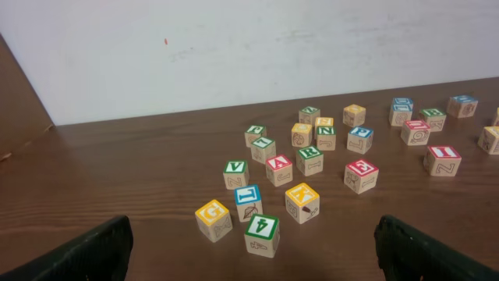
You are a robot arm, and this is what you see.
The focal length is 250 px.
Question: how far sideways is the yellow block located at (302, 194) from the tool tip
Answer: right by 60 mm

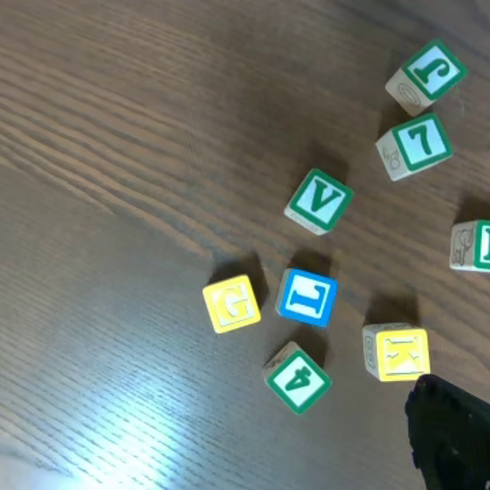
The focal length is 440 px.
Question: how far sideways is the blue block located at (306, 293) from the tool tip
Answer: right by 72 mm

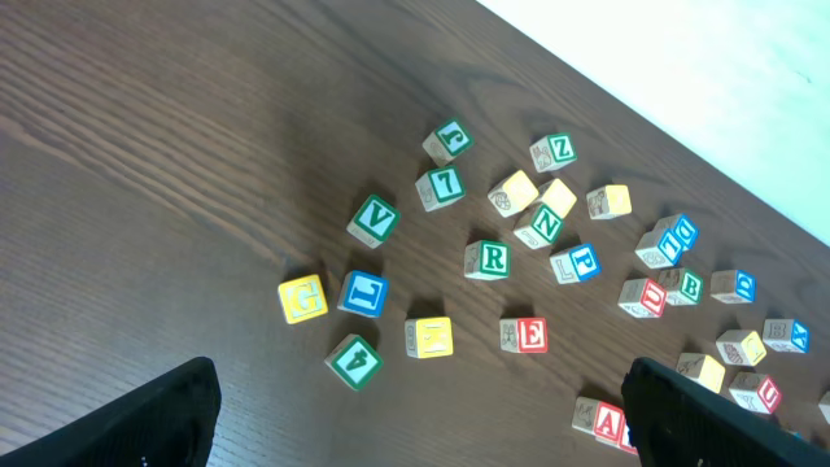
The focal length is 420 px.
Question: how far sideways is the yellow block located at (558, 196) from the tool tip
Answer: right by 136 mm

